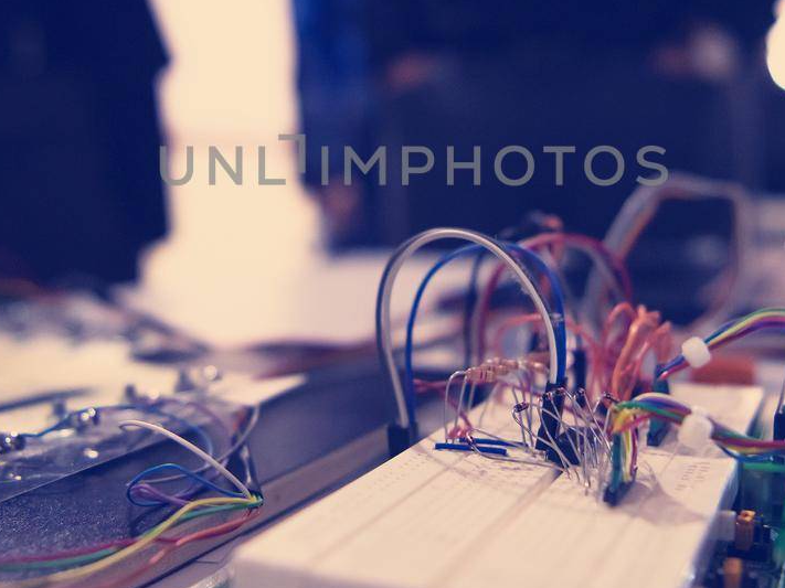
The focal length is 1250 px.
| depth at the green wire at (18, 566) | 18 cm |
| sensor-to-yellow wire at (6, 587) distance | 17 cm |
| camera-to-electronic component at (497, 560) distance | 15 cm |
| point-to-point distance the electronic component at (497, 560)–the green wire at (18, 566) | 7 cm |
